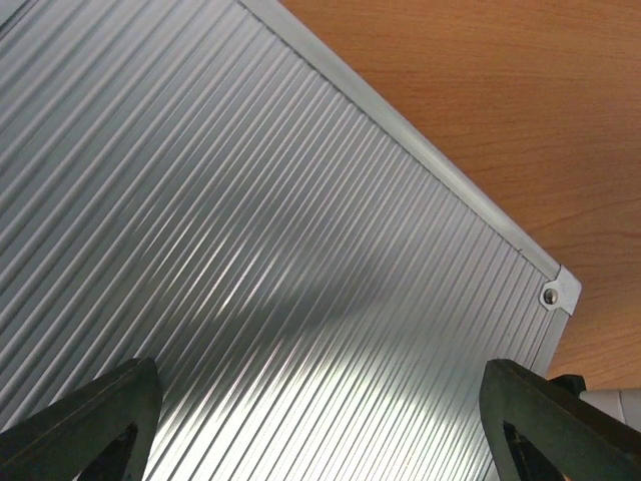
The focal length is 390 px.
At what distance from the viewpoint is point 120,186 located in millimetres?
107

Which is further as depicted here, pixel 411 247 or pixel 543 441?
pixel 411 247

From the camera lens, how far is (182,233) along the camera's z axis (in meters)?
0.111

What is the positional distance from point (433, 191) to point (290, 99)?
0.201 ft

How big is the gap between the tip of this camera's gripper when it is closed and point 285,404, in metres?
0.030

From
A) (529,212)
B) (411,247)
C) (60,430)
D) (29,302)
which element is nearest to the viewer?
(60,430)

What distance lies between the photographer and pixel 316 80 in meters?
0.132

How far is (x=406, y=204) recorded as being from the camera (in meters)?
0.141

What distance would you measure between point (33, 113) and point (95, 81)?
0.059 feet

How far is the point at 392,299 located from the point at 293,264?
0.038 m

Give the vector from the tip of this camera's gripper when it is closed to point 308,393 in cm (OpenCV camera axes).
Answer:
(-0.3, 1.3, 2.7)

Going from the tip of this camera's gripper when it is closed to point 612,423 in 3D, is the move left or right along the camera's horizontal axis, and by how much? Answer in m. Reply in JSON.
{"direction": "right", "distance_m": 0.046}

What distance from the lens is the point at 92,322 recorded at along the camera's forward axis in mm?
101

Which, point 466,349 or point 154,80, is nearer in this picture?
point 154,80

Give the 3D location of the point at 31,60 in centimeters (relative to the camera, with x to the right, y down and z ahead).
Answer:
(-7.4, -4.7, 10.1)

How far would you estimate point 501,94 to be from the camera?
0.661ft

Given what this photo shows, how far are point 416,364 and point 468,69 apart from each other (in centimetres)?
14.7

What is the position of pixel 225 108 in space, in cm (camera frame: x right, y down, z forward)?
(-2.8, -4.1, 11.9)

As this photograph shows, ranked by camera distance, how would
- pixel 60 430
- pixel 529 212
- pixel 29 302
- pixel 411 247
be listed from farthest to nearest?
pixel 529 212
pixel 411 247
pixel 29 302
pixel 60 430

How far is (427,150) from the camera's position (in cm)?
14.6

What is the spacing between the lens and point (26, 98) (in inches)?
3.94

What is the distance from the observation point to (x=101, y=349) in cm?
10.1

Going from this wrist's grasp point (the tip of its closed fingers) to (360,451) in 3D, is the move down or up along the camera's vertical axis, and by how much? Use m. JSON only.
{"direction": "down", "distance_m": 0.034}

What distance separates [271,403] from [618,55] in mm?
287

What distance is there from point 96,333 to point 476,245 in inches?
5.15

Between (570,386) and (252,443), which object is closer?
(252,443)

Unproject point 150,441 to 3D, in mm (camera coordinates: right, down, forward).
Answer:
(-39, 47, 92)
